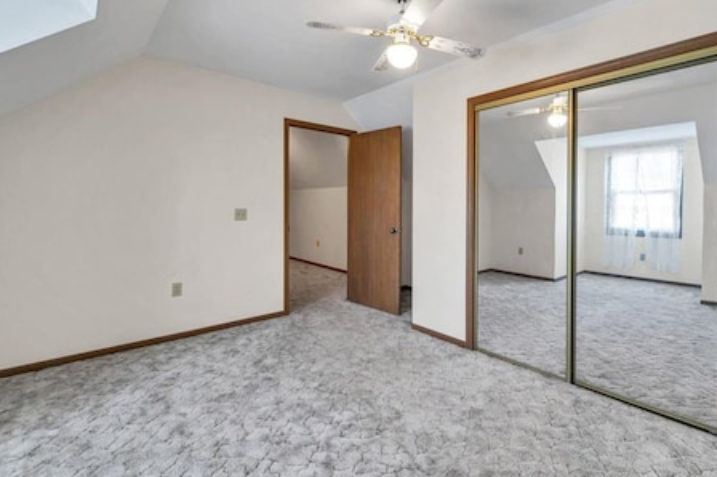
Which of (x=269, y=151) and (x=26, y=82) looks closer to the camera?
(x=26, y=82)

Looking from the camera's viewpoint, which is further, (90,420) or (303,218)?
(303,218)

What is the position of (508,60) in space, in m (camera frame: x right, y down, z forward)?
(1.13, -1.34, 2.50)

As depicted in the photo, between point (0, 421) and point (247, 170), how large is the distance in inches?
90.1

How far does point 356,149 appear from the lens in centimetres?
424

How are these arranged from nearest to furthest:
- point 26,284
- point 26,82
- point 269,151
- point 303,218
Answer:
point 26,82 → point 26,284 → point 269,151 → point 303,218

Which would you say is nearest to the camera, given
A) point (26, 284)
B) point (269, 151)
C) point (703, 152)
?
point (703, 152)

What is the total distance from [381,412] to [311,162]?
4758 millimetres

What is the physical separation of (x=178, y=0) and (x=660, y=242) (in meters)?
3.39

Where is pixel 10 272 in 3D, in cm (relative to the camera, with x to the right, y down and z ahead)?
(-228, 20, 284)

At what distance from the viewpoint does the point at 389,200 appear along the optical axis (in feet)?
12.7

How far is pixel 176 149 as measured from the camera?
11.0ft

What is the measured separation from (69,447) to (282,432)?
0.99 m

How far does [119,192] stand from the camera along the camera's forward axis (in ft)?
10.3

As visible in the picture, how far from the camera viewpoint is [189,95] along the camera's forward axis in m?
3.37

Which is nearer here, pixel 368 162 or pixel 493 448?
pixel 493 448

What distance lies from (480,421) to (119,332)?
2.80 m

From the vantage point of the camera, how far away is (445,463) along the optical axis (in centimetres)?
173

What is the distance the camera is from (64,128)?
2.91 m

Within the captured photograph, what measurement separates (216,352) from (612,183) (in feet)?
10.5

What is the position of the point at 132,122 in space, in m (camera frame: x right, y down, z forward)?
(-1.78, -0.96, 3.15)

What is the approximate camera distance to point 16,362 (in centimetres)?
292

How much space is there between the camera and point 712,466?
156cm
